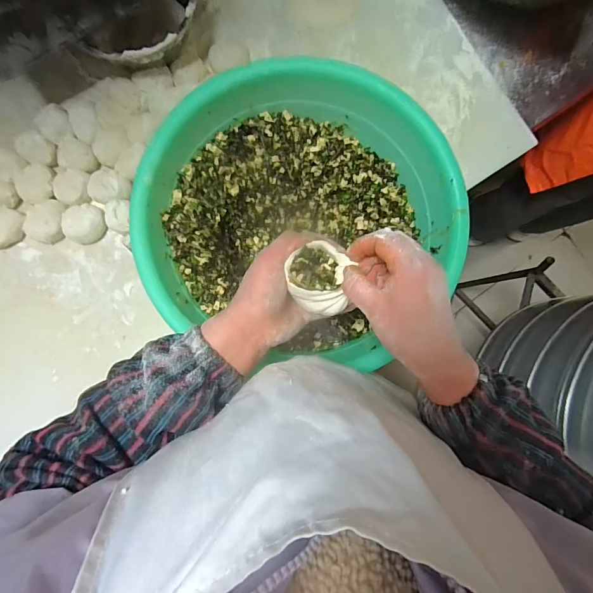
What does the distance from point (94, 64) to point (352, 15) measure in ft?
1.33

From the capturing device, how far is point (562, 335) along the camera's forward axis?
0.71m

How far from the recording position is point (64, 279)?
541 millimetres

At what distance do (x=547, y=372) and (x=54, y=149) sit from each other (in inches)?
36.00

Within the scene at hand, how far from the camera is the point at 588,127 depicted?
71.0 cm

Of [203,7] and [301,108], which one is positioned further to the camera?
[203,7]

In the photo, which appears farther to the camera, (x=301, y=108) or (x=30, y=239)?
(x=30, y=239)

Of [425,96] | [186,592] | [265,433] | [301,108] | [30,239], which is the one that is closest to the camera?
[186,592]

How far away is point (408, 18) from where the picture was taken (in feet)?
1.92

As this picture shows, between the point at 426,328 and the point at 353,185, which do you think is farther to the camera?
the point at 353,185

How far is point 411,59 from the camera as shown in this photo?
586mm

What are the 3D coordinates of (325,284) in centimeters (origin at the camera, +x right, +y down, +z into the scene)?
(2.5, -1.0, 31.6)

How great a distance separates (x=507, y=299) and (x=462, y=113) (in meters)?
0.92

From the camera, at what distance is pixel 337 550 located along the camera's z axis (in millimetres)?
148

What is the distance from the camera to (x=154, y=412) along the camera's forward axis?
282 mm

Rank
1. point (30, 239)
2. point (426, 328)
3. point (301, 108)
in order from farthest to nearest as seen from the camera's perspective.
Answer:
point (30, 239) → point (301, 108) → point (426, 328)

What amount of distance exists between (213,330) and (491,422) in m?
0.23

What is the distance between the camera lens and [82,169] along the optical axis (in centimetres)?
53.1

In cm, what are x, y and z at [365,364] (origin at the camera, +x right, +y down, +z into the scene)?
(7.6, 7.5, 40.4)

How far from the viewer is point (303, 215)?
53.6cm

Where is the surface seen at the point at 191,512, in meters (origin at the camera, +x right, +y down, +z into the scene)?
(-0.049, 0.100, 0.171)

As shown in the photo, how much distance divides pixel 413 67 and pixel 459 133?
12.9 cm

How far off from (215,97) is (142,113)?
0.18m
